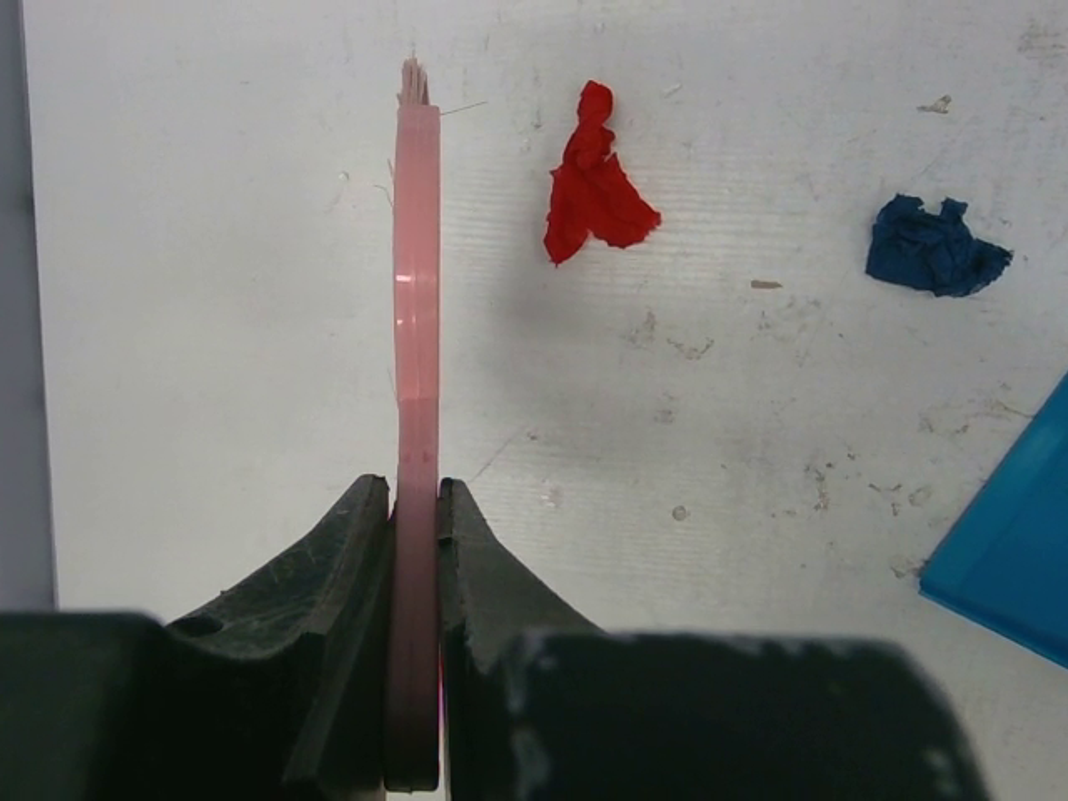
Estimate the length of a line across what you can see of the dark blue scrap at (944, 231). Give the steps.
True size: about 3.6 cm
Edge pixels: (928, 290), (953, 199)
Size in pixels = sqrt((953 - 928)^2 + (290 - 199)^2) = 94 px
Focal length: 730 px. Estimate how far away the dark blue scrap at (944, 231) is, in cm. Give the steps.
Depth = focal length * true size / size in pixels = 730 * 3.6 / 94 = 28.0 cm
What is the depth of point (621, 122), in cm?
32.1
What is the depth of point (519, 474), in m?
0.359
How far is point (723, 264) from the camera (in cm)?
31.8
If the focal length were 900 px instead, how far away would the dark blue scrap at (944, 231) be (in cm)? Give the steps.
Depth = focal length * true size / size in pixels = 900 * 3.6 / 94 = 34.5 cm
